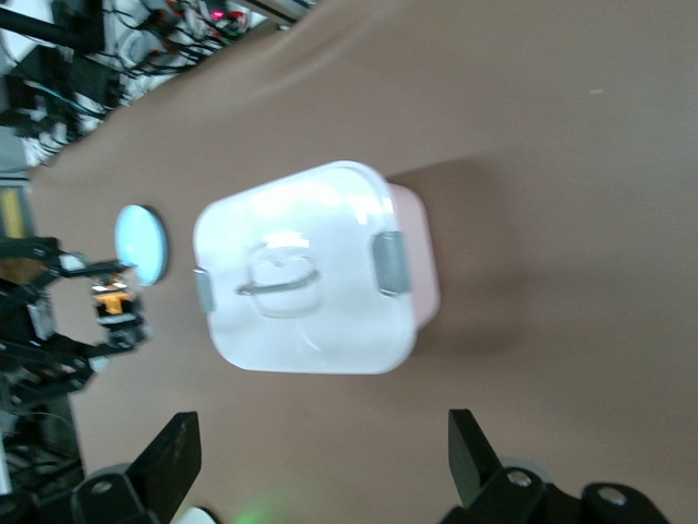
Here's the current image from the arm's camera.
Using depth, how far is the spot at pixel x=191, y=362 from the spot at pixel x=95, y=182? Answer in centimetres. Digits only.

54.5

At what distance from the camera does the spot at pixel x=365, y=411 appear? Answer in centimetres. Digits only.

67.0

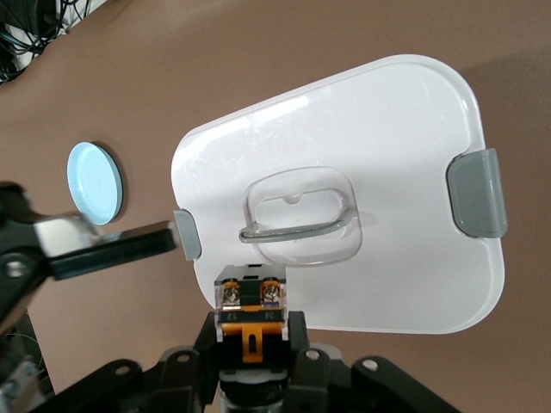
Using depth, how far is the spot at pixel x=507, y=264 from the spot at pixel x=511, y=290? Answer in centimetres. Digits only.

3.2

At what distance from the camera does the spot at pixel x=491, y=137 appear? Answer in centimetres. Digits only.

36.1

